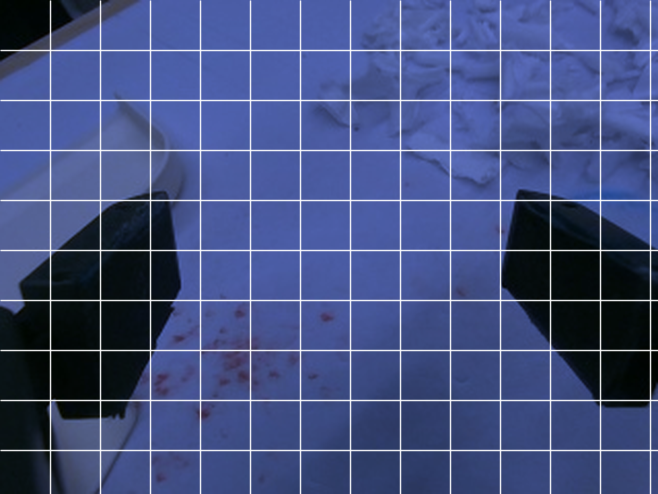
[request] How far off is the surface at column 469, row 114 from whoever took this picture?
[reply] approx. 19.8 centimetres
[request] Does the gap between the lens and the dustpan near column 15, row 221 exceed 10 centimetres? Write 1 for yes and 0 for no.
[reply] 1
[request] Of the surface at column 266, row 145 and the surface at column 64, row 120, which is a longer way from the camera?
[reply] the surface at column 64, row 120
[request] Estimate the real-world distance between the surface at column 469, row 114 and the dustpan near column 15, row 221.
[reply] approx. 22.8 centimetres
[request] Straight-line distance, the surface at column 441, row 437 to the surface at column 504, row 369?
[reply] approx. 2.8 centimetres
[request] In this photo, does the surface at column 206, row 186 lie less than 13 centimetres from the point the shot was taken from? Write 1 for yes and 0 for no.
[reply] 0
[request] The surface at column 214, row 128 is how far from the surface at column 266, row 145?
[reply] approx. 3.7 centimetres
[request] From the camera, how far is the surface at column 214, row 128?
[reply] approx. 23.5 centimetres
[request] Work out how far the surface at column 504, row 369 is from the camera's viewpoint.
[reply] approx. 13.3 centimetres
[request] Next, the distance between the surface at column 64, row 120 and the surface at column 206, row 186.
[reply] approx. 13.6 centimetres
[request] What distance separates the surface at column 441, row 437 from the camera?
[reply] approx. 12.5 centimetres
